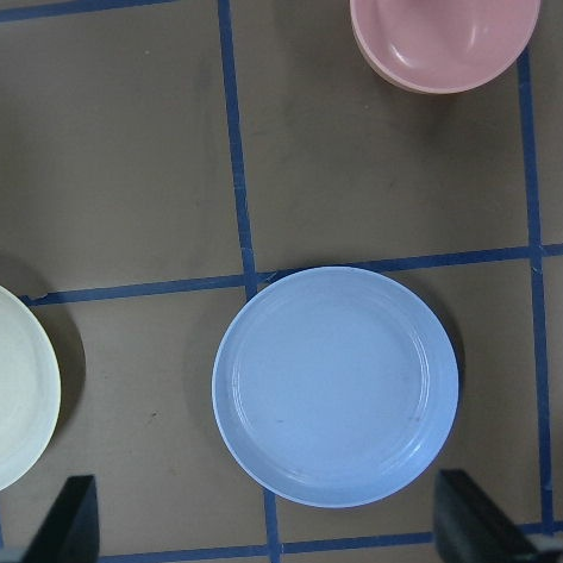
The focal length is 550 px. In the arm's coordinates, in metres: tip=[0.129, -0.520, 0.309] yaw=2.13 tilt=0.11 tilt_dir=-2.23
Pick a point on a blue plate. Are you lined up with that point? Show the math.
Blue plate: pixel (336, 381)
Where the gripper would land: (251, 349)
Gap right in the image ≈ 0.071 m
Gap up in the image ≈ -0.029 m
Image right, in the arm's axes = (cos(yaw), sin(yaw)) = (cos(2.13), sin(2.13)) = (-0.531, 0.848)
Image up, in the arm's axes = (-sin(yaw), cos(yaw)) = (-0.848, -0.531)
Move = gap right · image right + gap up · image up = 0.071 · (-0.531, 0.848) + (-0.029) · (-0.848, -0.531) = (-0.013, 0.076) m
New position = tip + move = (0.129, -0.520) + (-0.013, 0.076) = (0.116, -0.444) m
Distance to move = √((-0.013)² + 0.076²) = 0.077 m
Lined up (within 0.02 m)? 0.077 ≥ 0.02, so no
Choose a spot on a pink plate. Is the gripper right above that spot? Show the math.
Pink plate: pixel (431, 47)
Where the gripper would land: (251, 349)
Gap right in the image ≈ 0.150 m
Gap up in the image ≈ 0.242 m
Image right, in the arm's axes = (cos(yaw), sin(yaw)) = (cos(2.13), sin(2.13)) = (-0.531, 0.848)
Image up, in the arm's axes = (-sin(yaw), cos(yaw)) = (-0.848, -0.531)
Move = gap right · image right + gap up · image up = 0.150 · (-0.531, 0.848) + 0.242 · (-0.848, -0.531) = (-0.285, -0.001) m
New position = tip + move = (0.129, -0.520) + (-0.285, -0.001) = (-0.156, -0.521) m
Distance to move = √((-0.285)² + (-0.001)²) = 0.285 m
Lined up (within 0.02 m)? 0.285 ≥ 0.02, so no
